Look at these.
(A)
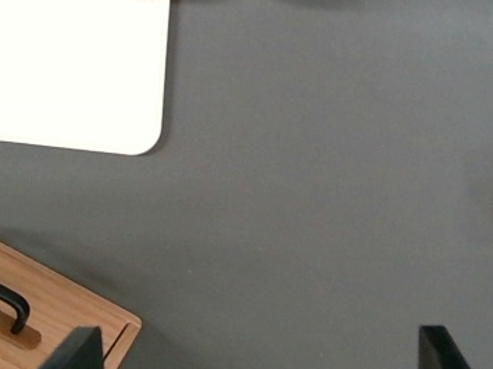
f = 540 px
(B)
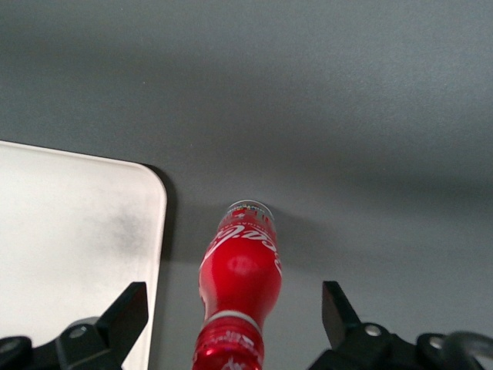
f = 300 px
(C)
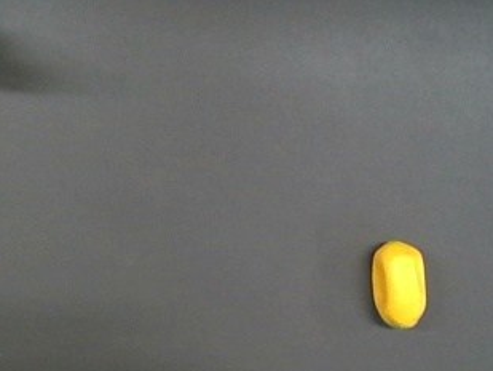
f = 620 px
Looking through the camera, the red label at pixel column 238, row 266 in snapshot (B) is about 156mm away.
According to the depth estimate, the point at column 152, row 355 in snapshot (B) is 311mm from the camera.
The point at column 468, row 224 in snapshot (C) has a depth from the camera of 593mm.
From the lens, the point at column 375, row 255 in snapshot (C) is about 593mm away.
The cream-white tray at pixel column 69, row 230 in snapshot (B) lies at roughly 289mm from the camera.
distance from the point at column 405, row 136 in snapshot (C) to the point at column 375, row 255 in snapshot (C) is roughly 116mm
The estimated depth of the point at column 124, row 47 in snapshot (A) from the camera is 586mm.
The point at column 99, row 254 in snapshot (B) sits 292mm from the camera.
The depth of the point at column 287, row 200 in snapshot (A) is 614mm.
